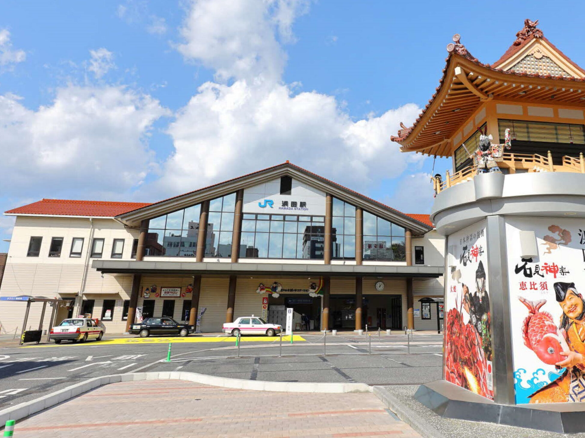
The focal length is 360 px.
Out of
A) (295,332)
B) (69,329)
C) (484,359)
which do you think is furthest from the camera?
(295,332)

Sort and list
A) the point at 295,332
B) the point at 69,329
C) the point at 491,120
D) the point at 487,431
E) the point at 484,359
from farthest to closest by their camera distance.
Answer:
the point at 295,332
the point at 69,329
the point at 491,120
the point at 484,359
the point at 487,431

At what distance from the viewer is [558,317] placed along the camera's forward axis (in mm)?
6545

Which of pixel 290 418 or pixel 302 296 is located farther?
pixel 302 296

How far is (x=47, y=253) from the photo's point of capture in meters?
33.2

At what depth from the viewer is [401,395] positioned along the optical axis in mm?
8757

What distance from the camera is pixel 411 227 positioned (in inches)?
1273

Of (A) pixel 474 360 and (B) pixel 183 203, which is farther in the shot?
(B) pixel 183 203

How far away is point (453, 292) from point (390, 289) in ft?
81.6

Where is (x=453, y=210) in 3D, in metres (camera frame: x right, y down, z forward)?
(3.75, -0.20, 8.11)

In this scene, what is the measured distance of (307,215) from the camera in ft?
107

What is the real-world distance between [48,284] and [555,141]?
3710 centimetres

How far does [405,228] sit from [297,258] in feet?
33.9

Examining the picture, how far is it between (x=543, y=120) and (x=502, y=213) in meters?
3.56

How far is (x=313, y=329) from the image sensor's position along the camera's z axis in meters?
32.8

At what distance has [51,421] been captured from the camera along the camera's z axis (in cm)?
784

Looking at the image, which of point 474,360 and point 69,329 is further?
point 69,329

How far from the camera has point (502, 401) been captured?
6.41 meters

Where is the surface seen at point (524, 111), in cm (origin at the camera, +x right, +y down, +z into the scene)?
(593, -273, 876)

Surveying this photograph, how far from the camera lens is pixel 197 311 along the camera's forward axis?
31118mm

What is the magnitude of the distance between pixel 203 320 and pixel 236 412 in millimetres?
24940

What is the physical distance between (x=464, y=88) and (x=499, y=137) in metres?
1.47

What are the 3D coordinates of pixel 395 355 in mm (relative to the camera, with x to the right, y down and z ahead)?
(4912, 6466, 16695)
